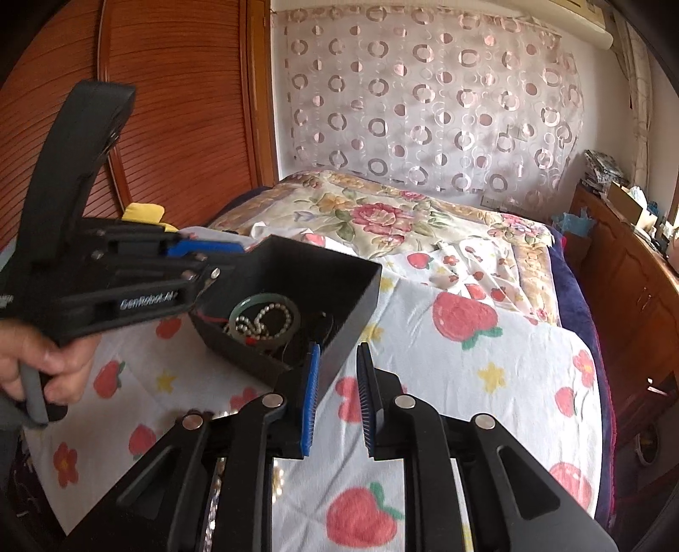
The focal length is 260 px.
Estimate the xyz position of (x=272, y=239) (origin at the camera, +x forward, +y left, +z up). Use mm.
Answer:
(274, 71, 50)

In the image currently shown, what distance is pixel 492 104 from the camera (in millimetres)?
1214

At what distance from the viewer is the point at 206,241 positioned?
0.163 metres

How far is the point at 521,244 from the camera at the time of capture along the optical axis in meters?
0.865

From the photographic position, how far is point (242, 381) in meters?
0.206

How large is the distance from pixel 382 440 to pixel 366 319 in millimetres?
170

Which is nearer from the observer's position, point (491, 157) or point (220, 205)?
point (220, 205)

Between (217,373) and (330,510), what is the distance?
0.151 m

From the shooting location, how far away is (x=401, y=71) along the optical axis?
51.99 inches

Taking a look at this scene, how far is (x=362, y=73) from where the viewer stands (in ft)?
4.676

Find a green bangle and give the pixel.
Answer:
(265,316)

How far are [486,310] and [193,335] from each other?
1.052 ft

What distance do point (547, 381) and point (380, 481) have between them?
0.616 feet

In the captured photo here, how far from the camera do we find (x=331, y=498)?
0.440 ft

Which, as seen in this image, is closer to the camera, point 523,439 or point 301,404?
point 301,404

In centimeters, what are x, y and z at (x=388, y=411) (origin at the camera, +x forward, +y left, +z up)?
(7.8, -1.7, -4.1)

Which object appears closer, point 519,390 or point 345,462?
point 345,462

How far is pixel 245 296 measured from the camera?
26.2 cm
